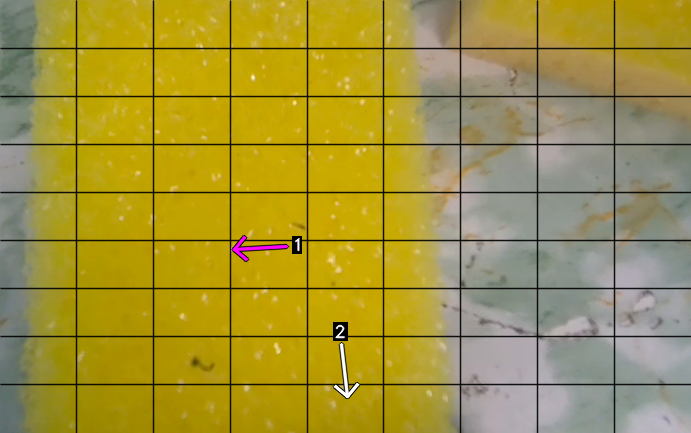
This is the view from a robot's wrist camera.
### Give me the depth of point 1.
About 8.7 centimetres

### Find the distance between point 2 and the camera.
About 8.8 centimetres

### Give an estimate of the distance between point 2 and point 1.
About 2.9 centimetres

